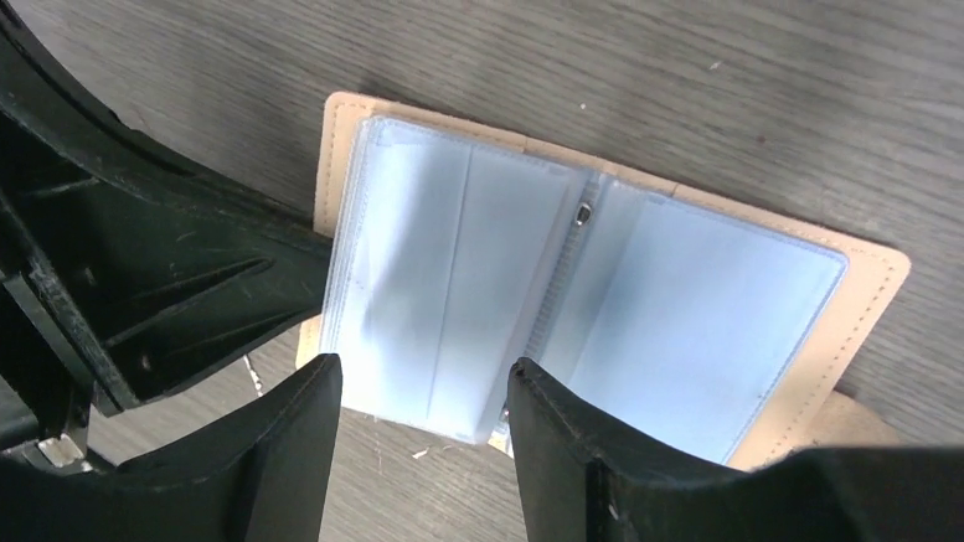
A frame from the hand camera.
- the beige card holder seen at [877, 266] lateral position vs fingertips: 0.116 m to the right.
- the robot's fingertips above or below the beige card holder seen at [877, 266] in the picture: Below.
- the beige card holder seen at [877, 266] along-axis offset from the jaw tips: 0.011 m.
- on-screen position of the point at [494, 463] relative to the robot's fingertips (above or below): Below.
